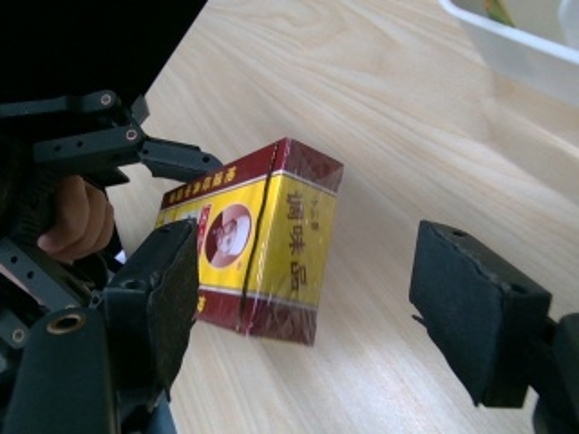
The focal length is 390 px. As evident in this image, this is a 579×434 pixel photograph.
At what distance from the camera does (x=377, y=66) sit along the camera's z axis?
0.231m

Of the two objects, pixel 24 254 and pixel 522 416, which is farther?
pixel 24 254

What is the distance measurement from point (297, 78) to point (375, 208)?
123 millimetres

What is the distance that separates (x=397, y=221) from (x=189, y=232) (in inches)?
4.97

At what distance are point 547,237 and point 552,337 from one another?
0.096 m

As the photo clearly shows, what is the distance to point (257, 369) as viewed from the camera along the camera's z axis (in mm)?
214

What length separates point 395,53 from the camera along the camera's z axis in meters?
0.225

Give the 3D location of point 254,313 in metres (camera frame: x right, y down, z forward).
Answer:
(-0.010, 0.026, 0.105)

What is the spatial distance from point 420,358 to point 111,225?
19.4 cm

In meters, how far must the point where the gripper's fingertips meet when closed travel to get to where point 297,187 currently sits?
0.016

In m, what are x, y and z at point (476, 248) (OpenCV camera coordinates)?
(0.038, 0.006, 0.083)

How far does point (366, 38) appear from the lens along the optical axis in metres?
0.243

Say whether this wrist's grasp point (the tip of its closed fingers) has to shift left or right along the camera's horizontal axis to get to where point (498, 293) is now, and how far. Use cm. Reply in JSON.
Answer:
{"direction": "right", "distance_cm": 3.3}

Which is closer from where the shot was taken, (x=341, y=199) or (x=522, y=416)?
(x=522, y=416)

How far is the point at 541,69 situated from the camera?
13.3cm

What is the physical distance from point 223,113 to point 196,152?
0.161 m

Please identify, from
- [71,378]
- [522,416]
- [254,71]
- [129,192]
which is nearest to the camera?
[71,378]

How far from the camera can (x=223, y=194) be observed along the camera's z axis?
145 mm

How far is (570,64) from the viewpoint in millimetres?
114

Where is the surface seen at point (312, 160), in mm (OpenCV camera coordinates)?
(7, -17, 121)

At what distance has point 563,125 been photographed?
6.28 inches

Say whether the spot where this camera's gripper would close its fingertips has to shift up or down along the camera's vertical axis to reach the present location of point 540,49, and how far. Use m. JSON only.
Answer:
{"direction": "up", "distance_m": 0.056}

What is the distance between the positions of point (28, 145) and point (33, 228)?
3.8 centimetres

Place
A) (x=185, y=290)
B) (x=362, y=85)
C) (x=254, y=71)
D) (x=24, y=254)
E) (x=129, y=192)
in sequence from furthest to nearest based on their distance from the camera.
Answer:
(x=129, y=192) → (x=254, y=71) → (x=362, y=85) → (x=24, y=254) → (x=185, y=290)

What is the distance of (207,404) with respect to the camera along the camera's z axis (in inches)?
9.01

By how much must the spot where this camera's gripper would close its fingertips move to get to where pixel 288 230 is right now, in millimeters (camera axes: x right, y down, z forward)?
(-3, -3, 2)

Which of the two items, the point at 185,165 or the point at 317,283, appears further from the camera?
the point at 185,165
